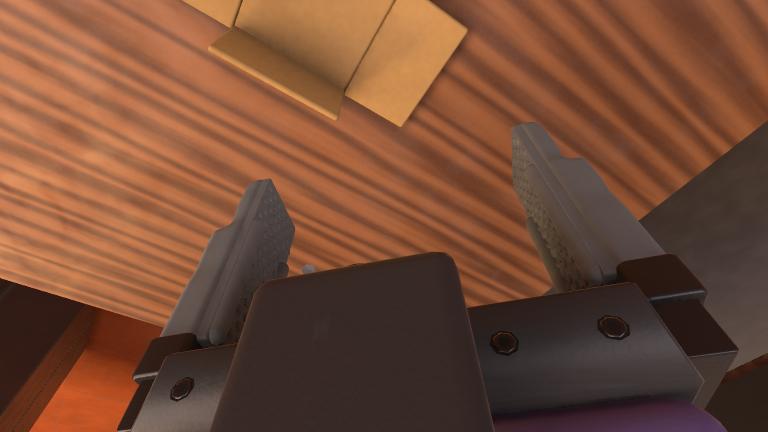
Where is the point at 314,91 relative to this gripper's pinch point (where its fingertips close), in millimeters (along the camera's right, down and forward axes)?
(-47, -64, 83)

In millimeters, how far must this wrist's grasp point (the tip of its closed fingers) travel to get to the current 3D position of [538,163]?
58

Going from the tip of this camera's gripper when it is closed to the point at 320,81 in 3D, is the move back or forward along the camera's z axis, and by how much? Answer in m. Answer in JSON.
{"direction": "forward", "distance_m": 0.099}

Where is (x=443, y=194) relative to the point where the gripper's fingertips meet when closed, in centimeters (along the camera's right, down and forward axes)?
(4.8, -0.5, 17.6)

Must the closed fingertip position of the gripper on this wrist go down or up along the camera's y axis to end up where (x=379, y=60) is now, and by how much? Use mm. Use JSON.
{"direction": "up", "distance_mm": 90}

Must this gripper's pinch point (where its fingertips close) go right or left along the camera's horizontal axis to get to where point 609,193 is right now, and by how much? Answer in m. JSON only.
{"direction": "right", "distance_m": 0.056}

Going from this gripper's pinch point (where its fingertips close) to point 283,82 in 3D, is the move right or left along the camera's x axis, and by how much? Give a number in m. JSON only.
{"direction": "left", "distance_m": 0.063}

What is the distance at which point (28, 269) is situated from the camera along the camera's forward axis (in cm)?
38.1

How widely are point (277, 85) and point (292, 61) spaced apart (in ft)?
0.14

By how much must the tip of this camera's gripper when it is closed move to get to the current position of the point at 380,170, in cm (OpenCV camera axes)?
(-0.7, -2.4, 16.0)

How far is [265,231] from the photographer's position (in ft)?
0.46

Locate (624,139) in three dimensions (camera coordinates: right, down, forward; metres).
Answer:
(0.190, -0.060, 0.304)

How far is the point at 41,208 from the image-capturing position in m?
0.34

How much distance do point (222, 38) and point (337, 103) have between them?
0.07 meters

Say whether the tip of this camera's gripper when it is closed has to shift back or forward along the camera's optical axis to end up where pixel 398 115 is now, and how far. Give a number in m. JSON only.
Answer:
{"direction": "forward", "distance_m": 0.125}

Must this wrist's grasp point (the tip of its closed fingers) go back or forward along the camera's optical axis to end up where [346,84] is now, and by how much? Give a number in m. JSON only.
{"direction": "forward", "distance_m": 0.110}

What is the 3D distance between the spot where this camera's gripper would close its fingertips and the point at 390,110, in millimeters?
137

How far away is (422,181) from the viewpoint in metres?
0.33

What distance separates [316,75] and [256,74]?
0.170ft

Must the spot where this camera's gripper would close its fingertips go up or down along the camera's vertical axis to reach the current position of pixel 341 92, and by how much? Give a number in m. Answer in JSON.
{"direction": "up", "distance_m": 0.070}
